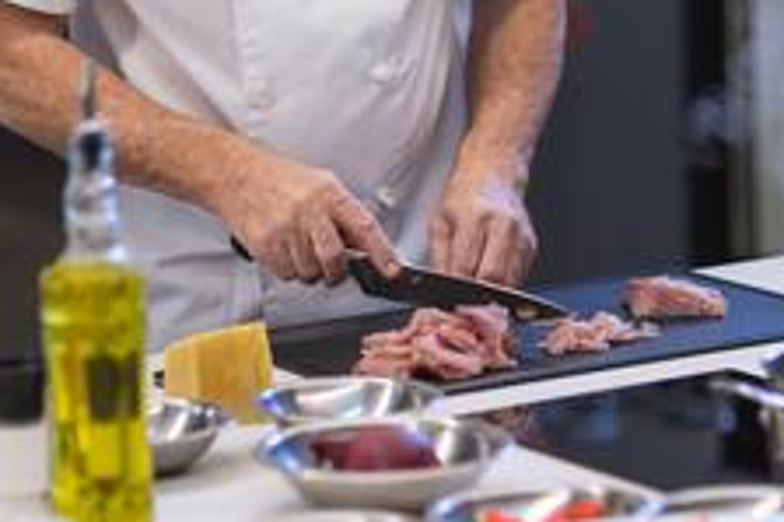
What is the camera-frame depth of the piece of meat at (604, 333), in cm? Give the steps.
Edges: (541, 345), (652, 329)
Physical size across the view ~ 10.7 cm
Size in pixels = sqrt((652 - 541)**2 + (345 - 329)**2) = 112 px
Focal length ~ 3110 px
Depth = focal length * physical size / size in pixels = 3110 * 10.7 / 112 = 297.1 cm
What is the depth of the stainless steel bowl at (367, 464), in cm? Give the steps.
Edges: (263, 448), (500, 448)
Physical size across the view ~ 18.3 cm
Size in pixels = 500 - 263 = 237 px
Depth = focal length * physical size / size in pixels = 3110 * 18.3 / 237 = 240.1 cm
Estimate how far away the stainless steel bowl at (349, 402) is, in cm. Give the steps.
Edges: (260, 403), (438, 390)
Physical size across the view ~ 15.3 cm
Size in pixels = sqrt((438 - 260)**2 + (403 - 390)**2) = 178 px
Depth = focal length * physical size / size in pixels = 3110 * 15.3 / 178 = 267.3 cm
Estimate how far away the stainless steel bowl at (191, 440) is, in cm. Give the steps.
Edges: (179, 400), (179, 476)
Physical size across the view ~ 6.2 cm
Size in pixels = 476 - 400 = 76 px
Depth = focal length * physical size / size in pixels = 3110 * 6.2 / 76 = 253.7 cm
